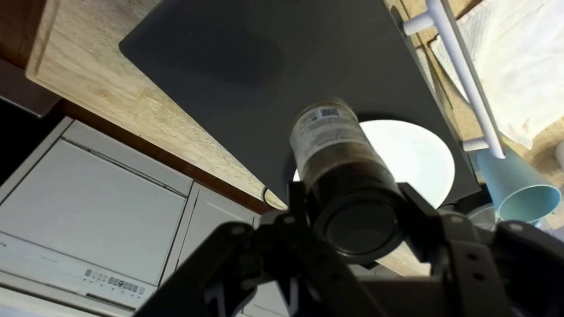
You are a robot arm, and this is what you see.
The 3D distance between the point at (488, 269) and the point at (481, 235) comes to 0.035m.
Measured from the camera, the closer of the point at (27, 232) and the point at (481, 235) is the point at (481, 235).
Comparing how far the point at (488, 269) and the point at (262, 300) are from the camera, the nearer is the point at (488, 269).
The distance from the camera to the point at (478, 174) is 0.647m.
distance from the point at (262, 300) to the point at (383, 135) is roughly 1.725m
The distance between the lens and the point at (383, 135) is 0.324m.
